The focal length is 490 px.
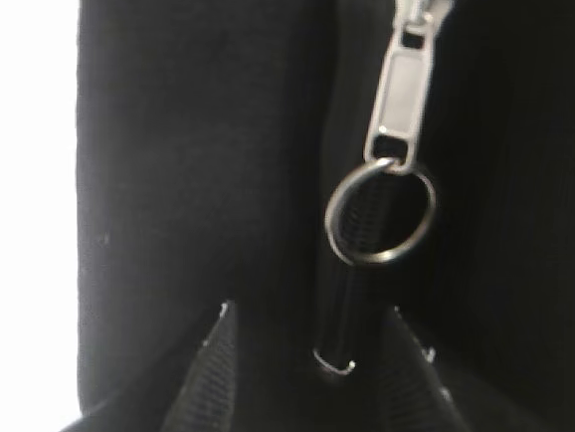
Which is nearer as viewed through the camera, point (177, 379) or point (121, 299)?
point (177, 379)

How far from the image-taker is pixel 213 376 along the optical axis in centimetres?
9.4

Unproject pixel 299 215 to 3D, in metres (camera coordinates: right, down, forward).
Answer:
(0.003, 0.000, 0.132)

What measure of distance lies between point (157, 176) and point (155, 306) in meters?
0.037

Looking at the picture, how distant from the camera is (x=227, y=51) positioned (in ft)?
0.414

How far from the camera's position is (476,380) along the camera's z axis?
83 millimetres

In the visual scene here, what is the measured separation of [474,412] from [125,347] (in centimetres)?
10.4

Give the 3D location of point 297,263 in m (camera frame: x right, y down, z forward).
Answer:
(0.003, 0.013, 0.135)

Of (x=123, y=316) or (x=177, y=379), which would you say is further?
(x=123, y=316)

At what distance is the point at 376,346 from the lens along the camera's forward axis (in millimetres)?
134

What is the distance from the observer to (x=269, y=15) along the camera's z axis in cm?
12.3

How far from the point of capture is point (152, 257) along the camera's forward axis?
0.140 m

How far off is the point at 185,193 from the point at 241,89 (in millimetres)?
32

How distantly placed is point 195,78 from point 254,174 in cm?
2.9

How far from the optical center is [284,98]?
0.127m

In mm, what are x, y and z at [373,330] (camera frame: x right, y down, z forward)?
(23, 31, 133)

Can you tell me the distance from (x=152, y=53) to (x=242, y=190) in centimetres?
4.2

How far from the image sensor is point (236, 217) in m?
0.134

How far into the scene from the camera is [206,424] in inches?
3.55
